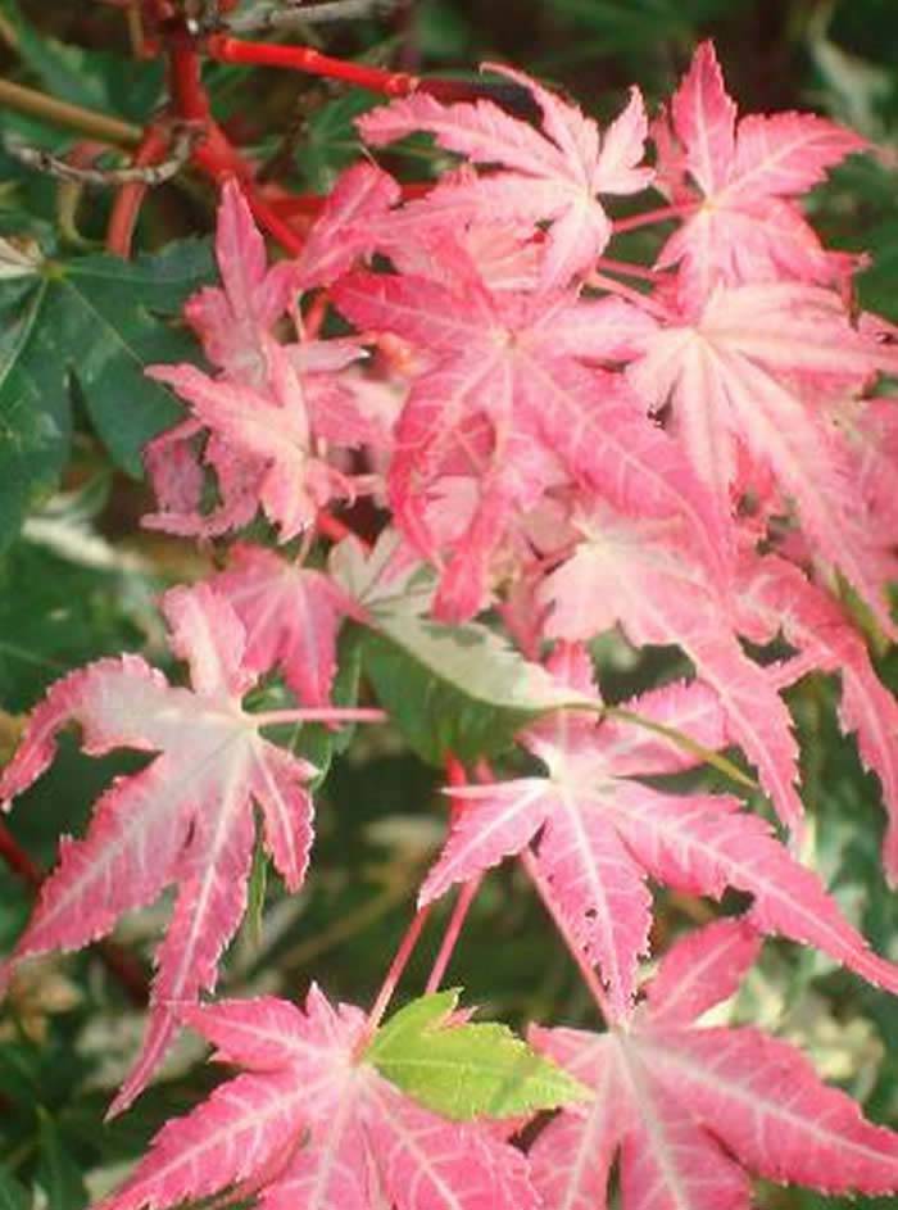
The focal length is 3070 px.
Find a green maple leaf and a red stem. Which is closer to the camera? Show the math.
Green maple leaf: at (467, 1063), depth ≈ 55.5 cm
Red stem: at (309, 64), depth ≈ 61.2 cm
Comparison: 55.5 < 61.2
Closer to the camera: green maple leaf
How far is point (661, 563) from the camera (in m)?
0.607
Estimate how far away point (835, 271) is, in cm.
59.7
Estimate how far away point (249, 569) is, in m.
0.604
